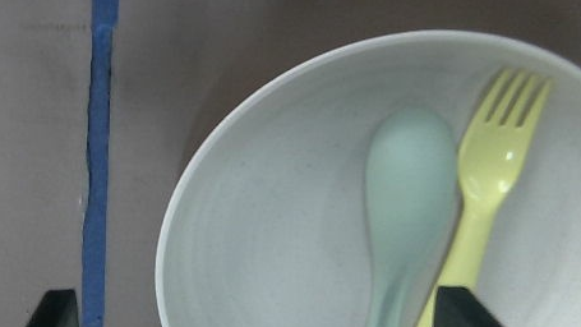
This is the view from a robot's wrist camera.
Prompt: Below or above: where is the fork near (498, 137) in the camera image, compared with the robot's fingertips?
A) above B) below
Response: A

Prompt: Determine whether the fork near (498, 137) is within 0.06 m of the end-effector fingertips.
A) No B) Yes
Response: A

